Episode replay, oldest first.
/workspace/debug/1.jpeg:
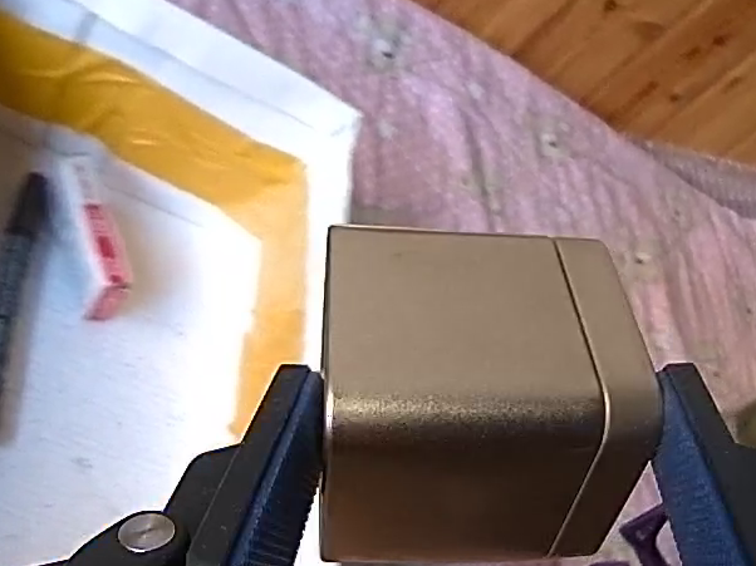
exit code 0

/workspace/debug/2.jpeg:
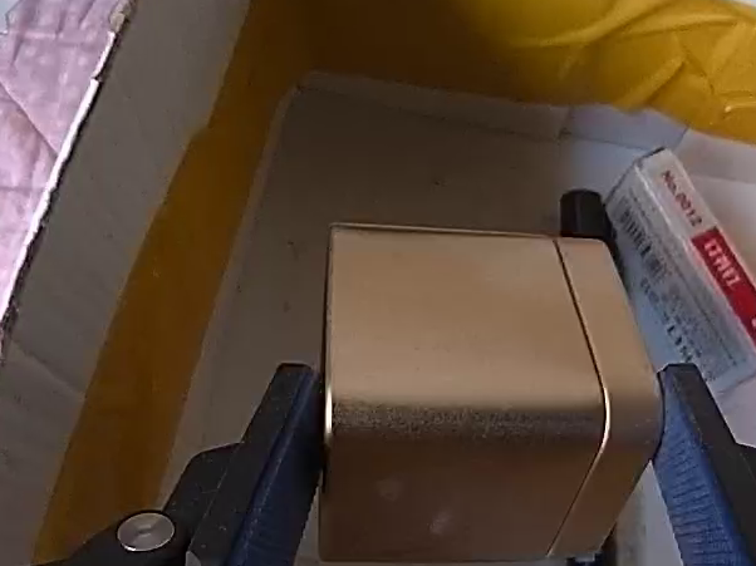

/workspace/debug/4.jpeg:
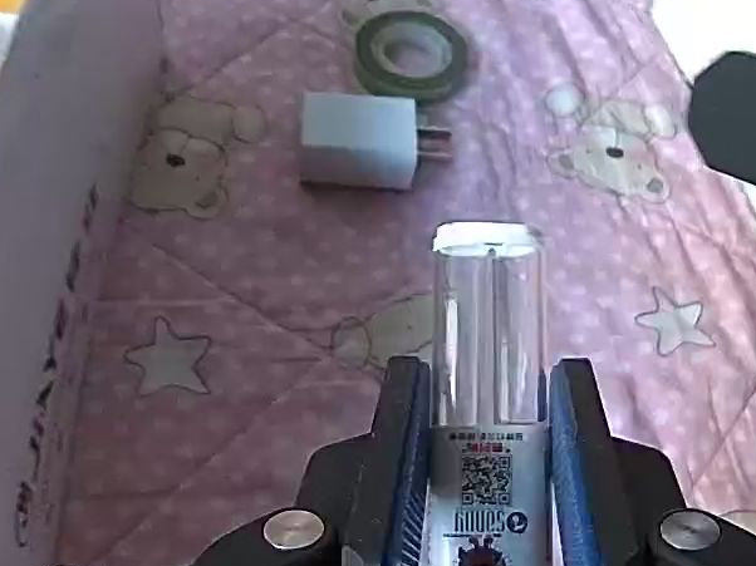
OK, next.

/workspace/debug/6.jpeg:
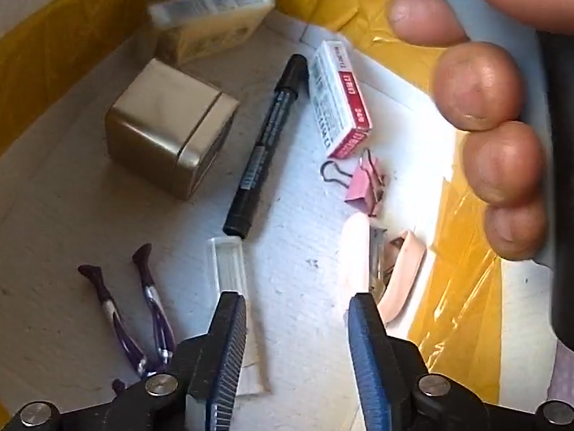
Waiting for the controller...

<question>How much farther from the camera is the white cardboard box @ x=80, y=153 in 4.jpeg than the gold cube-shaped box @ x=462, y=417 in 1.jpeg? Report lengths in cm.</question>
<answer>8.1</answer>
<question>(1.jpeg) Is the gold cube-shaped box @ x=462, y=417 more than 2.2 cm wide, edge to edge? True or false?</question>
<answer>true</answer>
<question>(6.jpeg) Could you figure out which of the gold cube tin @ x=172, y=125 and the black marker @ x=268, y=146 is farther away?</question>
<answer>black marker</answer>
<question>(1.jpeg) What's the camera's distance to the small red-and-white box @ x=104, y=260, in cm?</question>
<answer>31.1</answer>
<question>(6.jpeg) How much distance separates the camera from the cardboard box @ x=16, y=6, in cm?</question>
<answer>12.1</answer>
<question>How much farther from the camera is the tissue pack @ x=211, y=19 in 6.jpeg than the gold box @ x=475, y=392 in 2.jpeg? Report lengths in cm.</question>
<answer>11.7</answer>
